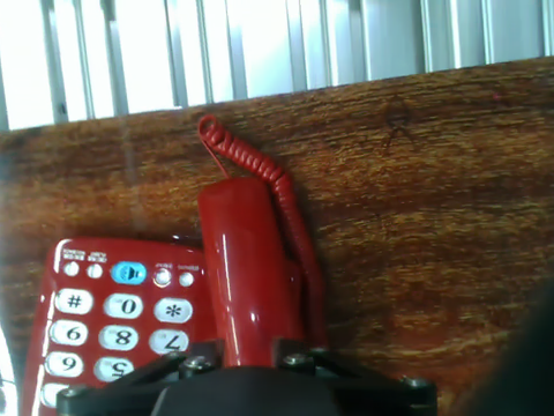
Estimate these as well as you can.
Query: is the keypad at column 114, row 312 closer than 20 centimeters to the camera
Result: No
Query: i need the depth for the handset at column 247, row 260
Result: 30.8 centimeters
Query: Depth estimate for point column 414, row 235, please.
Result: 35.0 centimeters
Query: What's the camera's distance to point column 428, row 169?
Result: 34.7 centimeters
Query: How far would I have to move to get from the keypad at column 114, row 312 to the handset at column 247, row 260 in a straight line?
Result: 8.7 centimeters
